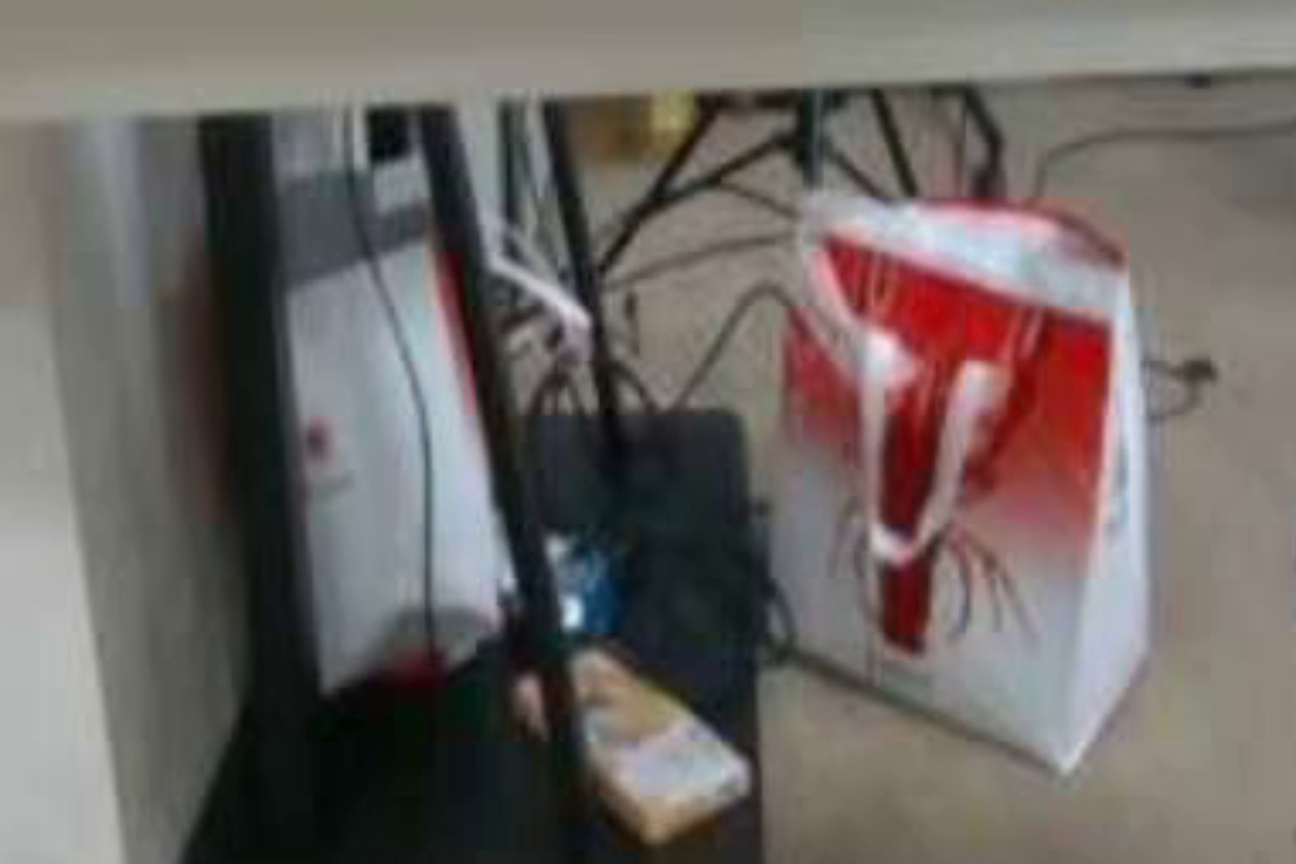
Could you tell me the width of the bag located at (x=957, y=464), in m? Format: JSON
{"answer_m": 0.307}
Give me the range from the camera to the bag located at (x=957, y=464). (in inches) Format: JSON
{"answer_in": 53.8}
